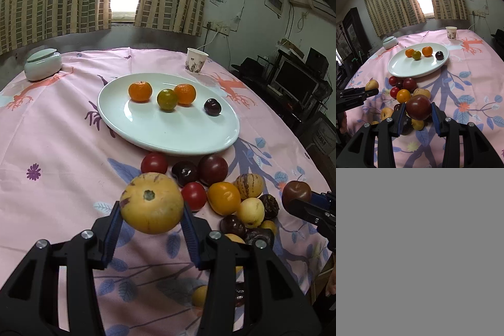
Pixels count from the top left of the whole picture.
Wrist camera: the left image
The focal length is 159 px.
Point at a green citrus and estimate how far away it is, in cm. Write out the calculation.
Position in the image: (167, 99)
Endpoints: (156, 100), (178, 100)
Size in the image = 178 − 156 = 22 px
Physical size ≈ 3.7 cm
Distance from the camera = focal length × physical size / size in the image = 159 × 3.7 / 22 = 26.7 cm
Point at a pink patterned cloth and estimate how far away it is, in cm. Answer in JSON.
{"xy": [34, 145], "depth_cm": 20.3}
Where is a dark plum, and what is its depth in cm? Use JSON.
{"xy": [212, 106], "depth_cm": 28.0}
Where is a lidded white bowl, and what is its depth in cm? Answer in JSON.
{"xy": [43, 64], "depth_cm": 32.9}
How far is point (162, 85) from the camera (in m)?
0.332
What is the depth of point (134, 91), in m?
0.268
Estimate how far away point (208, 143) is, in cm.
24.0
